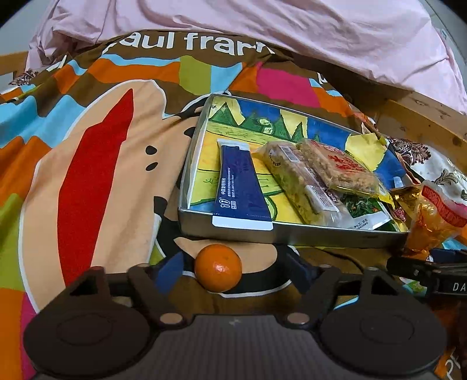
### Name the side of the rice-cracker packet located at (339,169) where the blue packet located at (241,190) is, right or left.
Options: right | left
left

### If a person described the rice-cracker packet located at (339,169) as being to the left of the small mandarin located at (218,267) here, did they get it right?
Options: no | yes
no

